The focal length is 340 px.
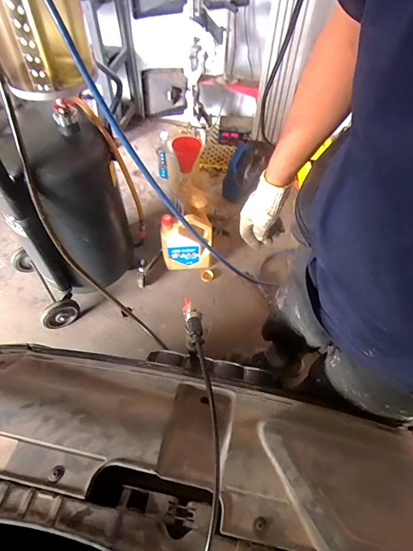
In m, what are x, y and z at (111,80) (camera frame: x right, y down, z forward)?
(-0.526, -1.077, 1.884)

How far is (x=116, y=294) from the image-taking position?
1.43m

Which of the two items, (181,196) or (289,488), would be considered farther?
(181,196)

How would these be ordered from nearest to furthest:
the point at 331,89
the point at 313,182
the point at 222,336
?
the point at 331,89 → the point at 313,182 → the point at 222,336

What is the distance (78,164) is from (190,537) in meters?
0.94

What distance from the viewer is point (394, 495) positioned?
1.521ft

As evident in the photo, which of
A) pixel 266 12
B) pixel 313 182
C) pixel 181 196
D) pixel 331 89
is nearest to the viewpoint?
pixel 331 89

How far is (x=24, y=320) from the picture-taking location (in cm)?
144.3

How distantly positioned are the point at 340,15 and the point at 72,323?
51.89 inches

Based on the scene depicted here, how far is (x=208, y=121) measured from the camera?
6.445ft

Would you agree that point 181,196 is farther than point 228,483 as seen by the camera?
Yes

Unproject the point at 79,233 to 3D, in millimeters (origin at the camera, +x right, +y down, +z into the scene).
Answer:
(-414, -135, 1109)

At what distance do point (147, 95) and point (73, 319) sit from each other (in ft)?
4.07

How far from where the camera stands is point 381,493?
46.2 centimetres

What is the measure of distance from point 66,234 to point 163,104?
115.1 cm

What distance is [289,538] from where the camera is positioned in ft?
1.42

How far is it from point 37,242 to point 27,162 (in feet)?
0.77

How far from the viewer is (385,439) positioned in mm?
531

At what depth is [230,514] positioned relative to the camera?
1.457ft

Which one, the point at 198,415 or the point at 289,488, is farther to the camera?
the point at 198,415

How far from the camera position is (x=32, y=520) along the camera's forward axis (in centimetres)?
43.4

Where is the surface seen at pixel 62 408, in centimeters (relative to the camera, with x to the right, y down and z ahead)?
(-22.6, 20.8, 53.7)

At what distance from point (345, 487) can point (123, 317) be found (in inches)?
42.64
